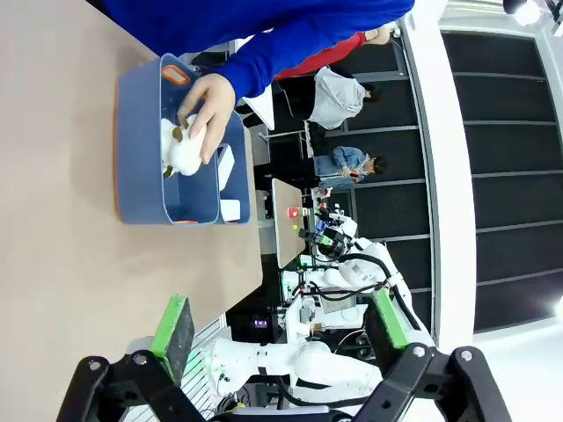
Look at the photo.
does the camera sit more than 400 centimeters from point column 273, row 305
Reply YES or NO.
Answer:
NO
